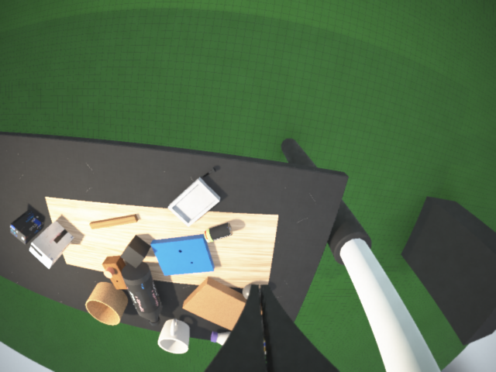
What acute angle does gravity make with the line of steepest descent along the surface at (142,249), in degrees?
About 1 degree.
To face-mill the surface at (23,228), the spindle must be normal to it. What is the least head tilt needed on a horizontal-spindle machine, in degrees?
About 1 degree.
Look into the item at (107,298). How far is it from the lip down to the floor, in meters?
About 0.066 metres.
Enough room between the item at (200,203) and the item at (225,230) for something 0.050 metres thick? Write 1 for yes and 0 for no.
0
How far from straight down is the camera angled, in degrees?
About 23 degrees.
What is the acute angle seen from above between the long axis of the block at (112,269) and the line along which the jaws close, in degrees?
About 79 degrees.
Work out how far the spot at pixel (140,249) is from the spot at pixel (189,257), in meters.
About 0.104 metres.
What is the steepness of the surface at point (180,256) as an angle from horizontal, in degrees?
About 1 degree.
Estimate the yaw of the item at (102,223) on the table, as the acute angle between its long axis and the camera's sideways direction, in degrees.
About 11 degrees.
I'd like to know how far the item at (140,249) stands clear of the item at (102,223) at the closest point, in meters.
About 0.033 metres.
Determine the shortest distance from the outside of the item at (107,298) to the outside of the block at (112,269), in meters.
About 0.031 metres.
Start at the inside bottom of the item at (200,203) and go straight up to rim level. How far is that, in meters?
About 0.009 metres.
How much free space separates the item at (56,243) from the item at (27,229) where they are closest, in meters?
About 0.032 metres.
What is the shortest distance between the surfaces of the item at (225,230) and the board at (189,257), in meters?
About 0.008 metres.
